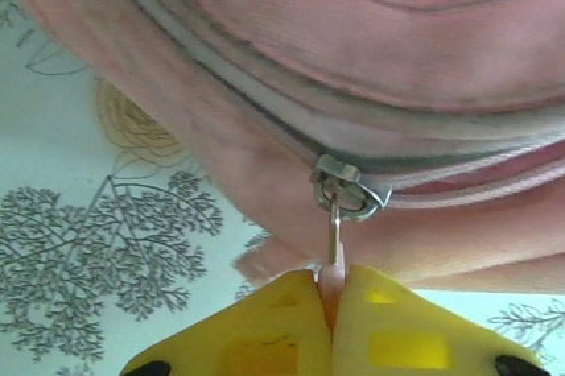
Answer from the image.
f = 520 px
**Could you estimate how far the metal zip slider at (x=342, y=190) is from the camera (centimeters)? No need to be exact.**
11 cm

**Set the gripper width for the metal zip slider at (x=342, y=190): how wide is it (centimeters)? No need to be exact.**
1 cm

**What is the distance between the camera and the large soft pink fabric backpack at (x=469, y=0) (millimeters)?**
117 mm

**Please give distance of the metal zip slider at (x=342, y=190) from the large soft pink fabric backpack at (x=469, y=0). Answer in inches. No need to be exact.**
2 in

